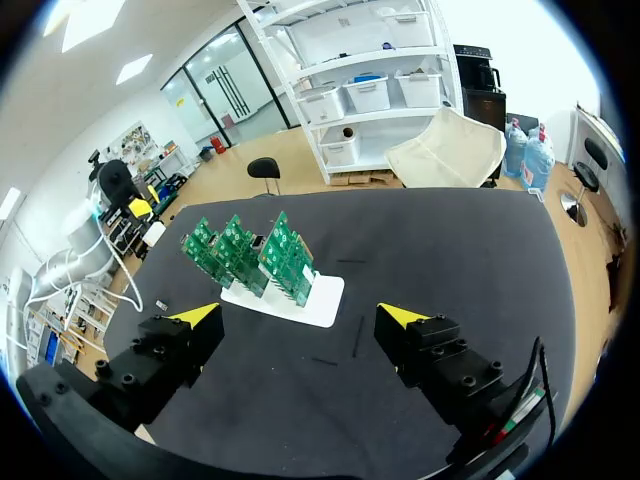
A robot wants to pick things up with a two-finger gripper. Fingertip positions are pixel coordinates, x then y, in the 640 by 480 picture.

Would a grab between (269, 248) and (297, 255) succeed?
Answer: Yes

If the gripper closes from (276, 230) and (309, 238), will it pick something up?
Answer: Yes

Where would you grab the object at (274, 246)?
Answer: [[265, 282], [296, 224]]

